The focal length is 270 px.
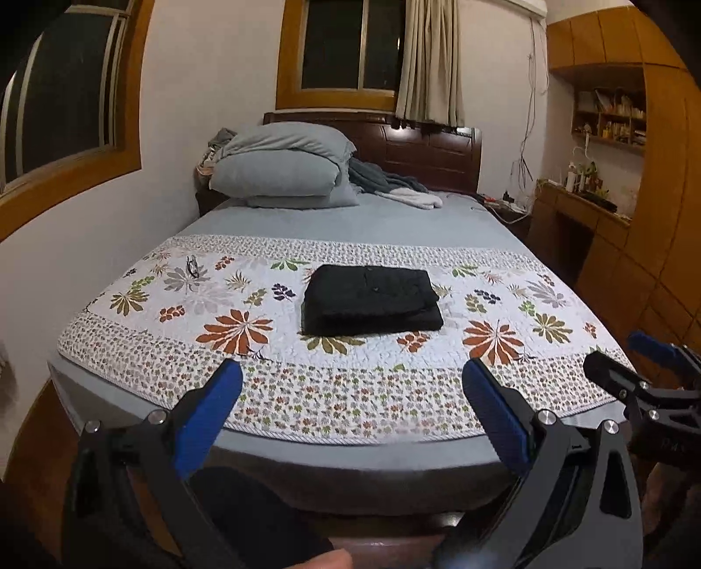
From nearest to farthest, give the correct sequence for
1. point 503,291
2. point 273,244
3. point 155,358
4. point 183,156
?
point 155,358 → point 503,291 → point 273,244 → point 183,156

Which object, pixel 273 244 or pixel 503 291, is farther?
pixel 273 244

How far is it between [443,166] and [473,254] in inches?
51.57

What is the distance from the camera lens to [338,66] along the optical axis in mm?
1752

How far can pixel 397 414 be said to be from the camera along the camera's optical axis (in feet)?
1.396

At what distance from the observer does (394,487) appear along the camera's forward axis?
0.361m

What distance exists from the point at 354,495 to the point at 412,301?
43.8 cm

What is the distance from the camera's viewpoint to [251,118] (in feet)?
6.188

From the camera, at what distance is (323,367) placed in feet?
1.665

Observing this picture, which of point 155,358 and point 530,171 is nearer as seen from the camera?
point 155,358

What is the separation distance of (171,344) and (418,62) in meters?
2.325

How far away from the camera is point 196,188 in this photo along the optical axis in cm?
183.4

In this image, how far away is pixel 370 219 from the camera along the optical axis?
1.323m

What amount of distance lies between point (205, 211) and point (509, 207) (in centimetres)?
256.7

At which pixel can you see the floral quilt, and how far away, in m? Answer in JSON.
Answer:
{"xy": [431, 394], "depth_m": 0.458}

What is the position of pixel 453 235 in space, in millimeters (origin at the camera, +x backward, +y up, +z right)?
(-1198, 246, 488)

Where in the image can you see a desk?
(613, 227)

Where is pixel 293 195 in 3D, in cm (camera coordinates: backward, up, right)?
(-134.0, 48.6, -30.5)

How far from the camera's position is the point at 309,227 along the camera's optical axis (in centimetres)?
118.5
